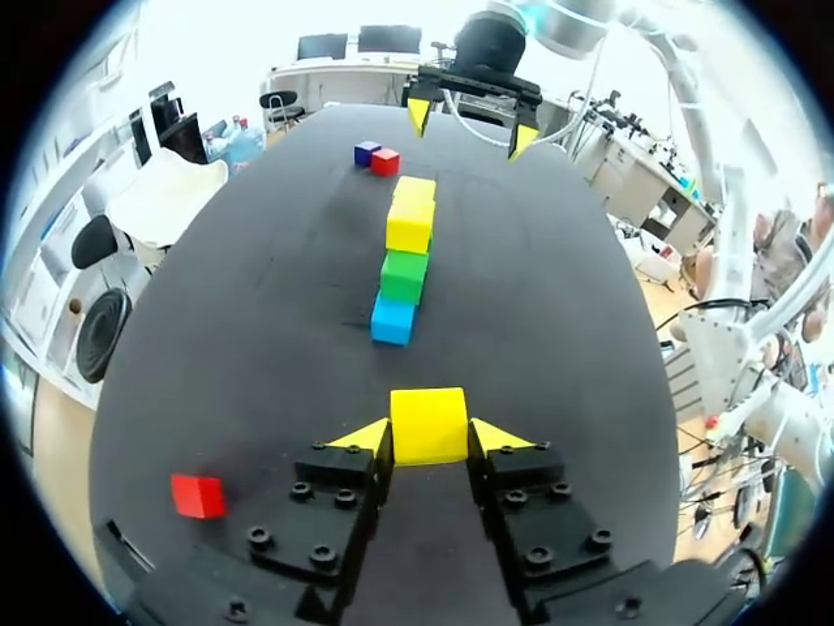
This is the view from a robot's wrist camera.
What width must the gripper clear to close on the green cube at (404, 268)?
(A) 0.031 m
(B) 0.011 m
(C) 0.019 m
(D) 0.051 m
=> A
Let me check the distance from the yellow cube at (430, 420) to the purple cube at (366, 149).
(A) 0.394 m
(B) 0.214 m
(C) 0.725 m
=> A
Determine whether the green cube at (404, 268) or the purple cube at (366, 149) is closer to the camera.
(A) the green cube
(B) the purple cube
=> A
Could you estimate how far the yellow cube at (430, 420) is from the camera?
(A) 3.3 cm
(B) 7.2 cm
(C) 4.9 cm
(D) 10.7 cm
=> D
